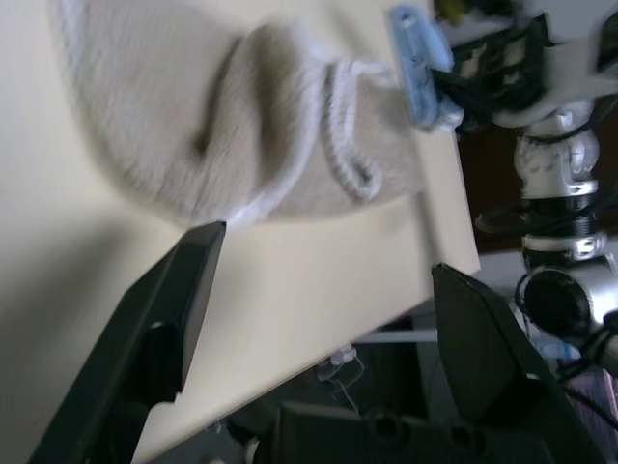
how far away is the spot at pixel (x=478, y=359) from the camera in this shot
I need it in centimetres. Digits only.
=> 9
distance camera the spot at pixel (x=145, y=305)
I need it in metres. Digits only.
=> 0.08
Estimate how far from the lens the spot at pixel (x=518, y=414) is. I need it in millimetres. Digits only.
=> 82
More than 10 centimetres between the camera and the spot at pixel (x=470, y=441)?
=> Nope.
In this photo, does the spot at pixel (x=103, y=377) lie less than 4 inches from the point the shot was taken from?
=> Yep.
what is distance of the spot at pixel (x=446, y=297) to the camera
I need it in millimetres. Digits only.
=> 114
